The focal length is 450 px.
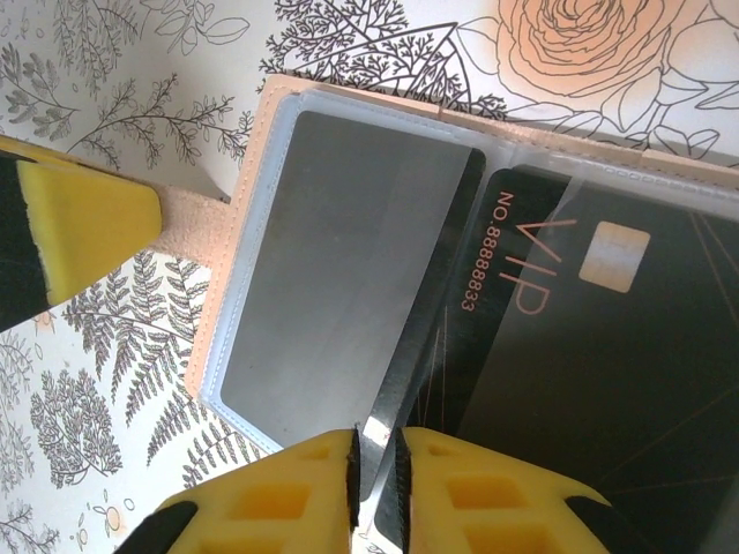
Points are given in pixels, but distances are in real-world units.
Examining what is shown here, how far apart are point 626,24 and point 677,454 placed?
0.08 m

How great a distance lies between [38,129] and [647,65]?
0.821 ft

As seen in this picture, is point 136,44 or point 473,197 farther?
point 136,44

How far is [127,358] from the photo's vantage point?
173 mm

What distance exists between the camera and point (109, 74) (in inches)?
7.20

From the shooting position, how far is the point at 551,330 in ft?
0.28

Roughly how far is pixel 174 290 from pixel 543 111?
13.0 centimetres

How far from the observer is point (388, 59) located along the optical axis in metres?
0.12

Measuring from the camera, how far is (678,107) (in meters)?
0.08

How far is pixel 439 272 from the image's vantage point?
99 millimetres

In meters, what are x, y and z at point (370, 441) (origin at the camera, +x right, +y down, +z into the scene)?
(-0.001, 0.039, 0.107)

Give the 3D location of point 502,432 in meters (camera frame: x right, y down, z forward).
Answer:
(0.026, 0.031, 0.090)

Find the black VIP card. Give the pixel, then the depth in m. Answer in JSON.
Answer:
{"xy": [577, 335], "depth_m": 0.083}

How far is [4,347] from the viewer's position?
230 millimetres

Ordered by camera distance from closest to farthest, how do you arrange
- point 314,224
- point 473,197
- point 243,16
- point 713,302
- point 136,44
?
point 713,302
point 473,197
point 314,224
point 243,16
point 136,44

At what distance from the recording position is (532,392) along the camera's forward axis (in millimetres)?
87

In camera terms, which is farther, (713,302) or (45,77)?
(45,77)
